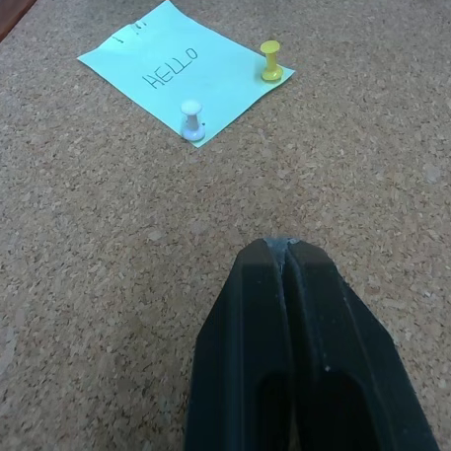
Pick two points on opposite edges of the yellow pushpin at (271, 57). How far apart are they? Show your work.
Actual size ~ 1.4 cm
Edges: (271, 40), (272, 81)
Size in pixels = sqrt((272 - 271)**2 + (81 - 40)**2) = 41 px
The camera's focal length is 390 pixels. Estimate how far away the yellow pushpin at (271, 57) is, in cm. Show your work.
Depth = focal length * actual size / size in pixels = 390 * 1.4 / 41 = 13.3 cm
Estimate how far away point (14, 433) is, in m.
0.086
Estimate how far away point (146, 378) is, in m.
0.092
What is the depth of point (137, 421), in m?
0.087
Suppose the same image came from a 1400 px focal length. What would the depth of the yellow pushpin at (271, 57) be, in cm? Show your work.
Depth = focal length * actual size / size in pixels = 1400 * 1.4 / 41 = 47.8 cm
